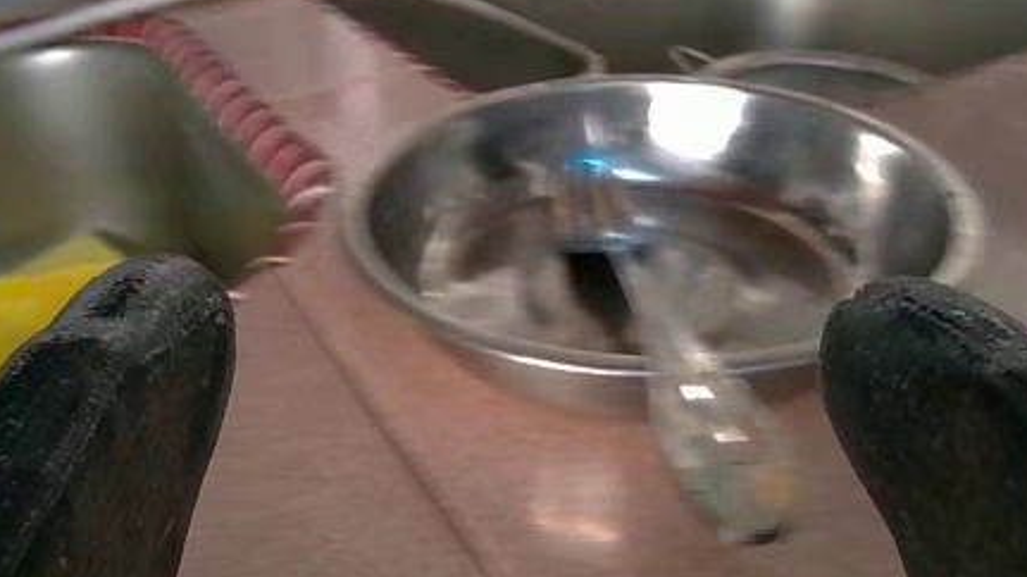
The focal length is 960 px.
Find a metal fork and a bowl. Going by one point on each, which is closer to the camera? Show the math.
Metal fork: pixel (723, 444), depth ≈ 17.8 cm
Bowl: pixel (780, 199), depth ≈ 26.4 cm
Depths: 17.8 < 26.4
Closer to the camera: metal fork
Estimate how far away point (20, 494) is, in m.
0.06
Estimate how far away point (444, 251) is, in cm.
25.3
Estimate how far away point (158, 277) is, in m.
0.09
